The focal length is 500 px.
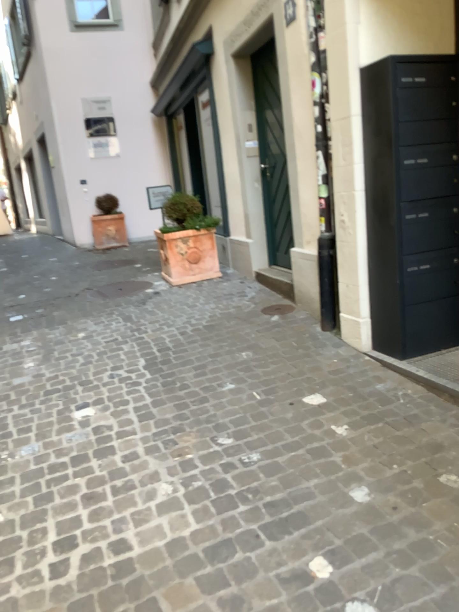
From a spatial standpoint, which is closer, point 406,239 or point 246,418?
point 246,418

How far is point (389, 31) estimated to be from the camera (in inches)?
114

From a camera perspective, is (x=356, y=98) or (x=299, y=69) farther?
(x=299, y=69)

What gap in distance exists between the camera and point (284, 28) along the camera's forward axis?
3.42m

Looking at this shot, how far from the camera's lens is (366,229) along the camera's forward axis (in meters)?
3.01

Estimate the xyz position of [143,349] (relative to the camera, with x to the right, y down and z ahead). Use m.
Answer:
(-0.63, 0.32, 3.63)

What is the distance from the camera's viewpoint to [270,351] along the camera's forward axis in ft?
11.1

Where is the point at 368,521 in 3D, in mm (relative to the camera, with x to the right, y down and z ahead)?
(503, 792, 1828)

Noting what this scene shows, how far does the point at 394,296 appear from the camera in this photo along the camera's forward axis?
2965 mm

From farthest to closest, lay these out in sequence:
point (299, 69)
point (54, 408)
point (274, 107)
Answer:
1. point (274, 107)
2. point (299, 69)
3. point (54, 408)

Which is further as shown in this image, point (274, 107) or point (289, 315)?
point (274, 107)

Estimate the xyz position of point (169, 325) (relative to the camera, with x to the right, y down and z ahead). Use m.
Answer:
(-0.49, 0.17, 4.07)

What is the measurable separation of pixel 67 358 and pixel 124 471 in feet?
5.07

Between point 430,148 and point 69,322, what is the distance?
3.17 m

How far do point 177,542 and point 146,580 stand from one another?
179 mm

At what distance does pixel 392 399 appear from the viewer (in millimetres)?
2646

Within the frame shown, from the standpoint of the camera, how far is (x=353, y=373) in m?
2.97

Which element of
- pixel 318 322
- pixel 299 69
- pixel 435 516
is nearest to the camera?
pixel 435 516

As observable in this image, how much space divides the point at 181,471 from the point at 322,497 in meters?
0.63

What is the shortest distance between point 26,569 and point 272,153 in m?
4.01

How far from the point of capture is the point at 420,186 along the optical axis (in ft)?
9.32

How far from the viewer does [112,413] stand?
2.76 m

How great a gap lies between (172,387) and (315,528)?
1.41 meters
